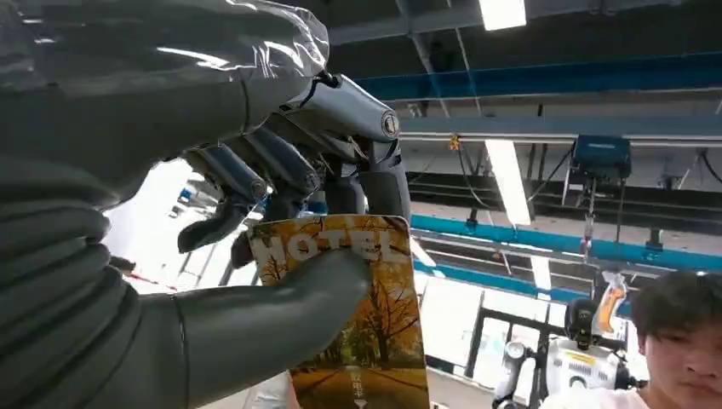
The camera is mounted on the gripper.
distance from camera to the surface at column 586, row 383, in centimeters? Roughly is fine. The surface at column 586, row 383 sits about 149 centimeters away.
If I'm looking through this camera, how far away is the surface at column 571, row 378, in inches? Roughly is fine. Close to 60 inches.
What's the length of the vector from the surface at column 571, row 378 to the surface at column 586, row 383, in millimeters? About 53 millimeters apart.
